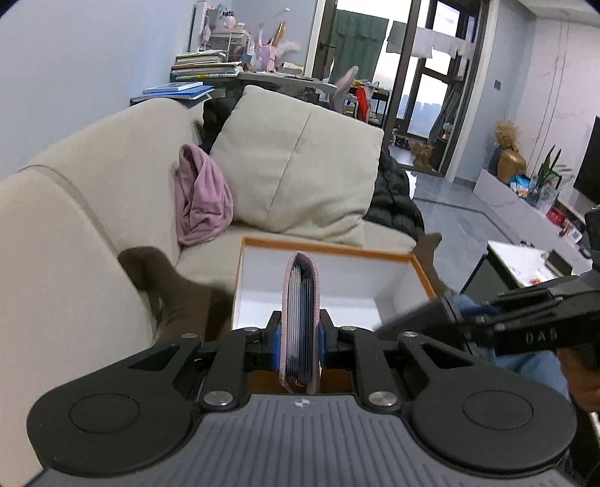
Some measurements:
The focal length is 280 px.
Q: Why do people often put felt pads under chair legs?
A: Felt pads help keep the legs from scratching the floor and make the chair quieter to move.
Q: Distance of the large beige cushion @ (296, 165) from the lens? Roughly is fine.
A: 64 centimetres
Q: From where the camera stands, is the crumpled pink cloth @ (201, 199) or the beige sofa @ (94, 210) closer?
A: the beige sofa
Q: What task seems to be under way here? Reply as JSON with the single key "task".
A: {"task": "moving a gripped item near an open box"}
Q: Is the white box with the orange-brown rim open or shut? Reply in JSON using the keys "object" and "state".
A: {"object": "white box", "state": "open"}
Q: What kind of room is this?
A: A home living room
